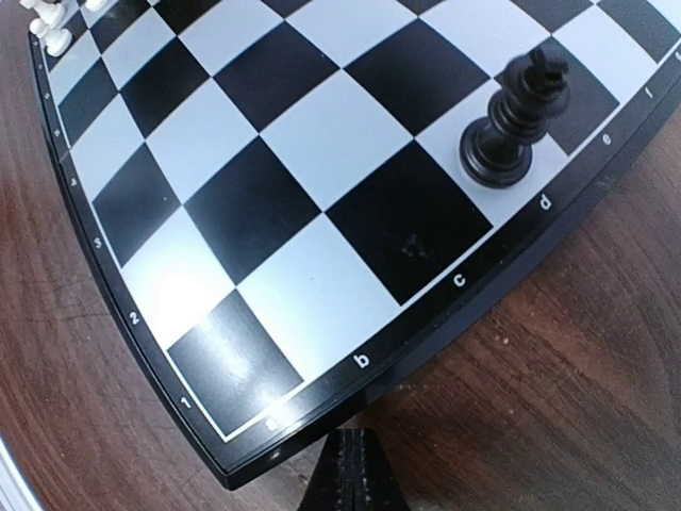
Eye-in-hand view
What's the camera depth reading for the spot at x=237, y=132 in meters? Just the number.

0.100

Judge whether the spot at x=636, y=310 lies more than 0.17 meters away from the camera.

No.

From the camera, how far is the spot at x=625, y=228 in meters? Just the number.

0.095

